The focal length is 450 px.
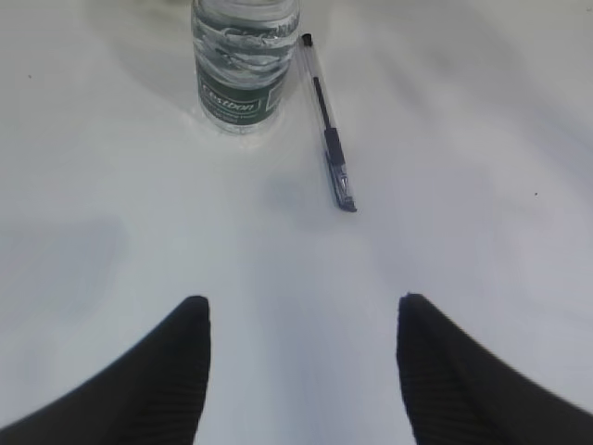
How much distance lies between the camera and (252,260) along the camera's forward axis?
12.86 inches

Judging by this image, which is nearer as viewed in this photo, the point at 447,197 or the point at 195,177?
the point at 195,177

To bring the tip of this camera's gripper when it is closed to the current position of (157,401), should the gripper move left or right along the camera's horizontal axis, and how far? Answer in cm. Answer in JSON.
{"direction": "left", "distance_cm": 2.7}

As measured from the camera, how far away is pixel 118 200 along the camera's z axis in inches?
12.67

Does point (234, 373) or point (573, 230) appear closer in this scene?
point (234, 373)

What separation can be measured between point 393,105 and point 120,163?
216mm

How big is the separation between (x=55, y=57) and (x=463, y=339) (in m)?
0.353

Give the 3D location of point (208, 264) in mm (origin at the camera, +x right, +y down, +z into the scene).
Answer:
(-62, 40, 321)

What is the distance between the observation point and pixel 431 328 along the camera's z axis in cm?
9.8

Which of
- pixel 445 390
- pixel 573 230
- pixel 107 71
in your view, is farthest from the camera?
pixel 573 230

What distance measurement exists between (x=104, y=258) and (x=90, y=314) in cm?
3.8

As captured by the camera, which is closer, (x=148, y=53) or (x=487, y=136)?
(x=148, y=53)

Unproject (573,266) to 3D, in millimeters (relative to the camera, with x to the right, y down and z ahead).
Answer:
(219, 46, 365)

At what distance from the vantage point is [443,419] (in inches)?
3.51

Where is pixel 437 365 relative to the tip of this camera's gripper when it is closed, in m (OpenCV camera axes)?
(0.026, 0.000, -0.029)

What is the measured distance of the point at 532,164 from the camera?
0.381 meters

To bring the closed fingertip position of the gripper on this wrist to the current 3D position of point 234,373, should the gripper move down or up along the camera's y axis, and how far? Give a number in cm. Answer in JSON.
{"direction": "down", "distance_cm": 7.9}

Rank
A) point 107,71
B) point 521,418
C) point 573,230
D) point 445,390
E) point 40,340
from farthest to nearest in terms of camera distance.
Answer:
point 573,230 → point 107,71 → point 40,340 → point 445,390 → point 521,418

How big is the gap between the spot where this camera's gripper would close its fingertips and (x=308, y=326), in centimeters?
20.8

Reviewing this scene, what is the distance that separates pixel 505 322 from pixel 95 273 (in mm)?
297

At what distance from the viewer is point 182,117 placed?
1.128ft

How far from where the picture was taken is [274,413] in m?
0.305

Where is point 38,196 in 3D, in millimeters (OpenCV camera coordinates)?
(-177, -8, 315)

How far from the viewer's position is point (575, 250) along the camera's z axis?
14.51 inches

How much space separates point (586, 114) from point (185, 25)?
34.7 cm

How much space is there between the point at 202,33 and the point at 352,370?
23.7cm

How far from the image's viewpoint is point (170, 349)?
3.52 inches
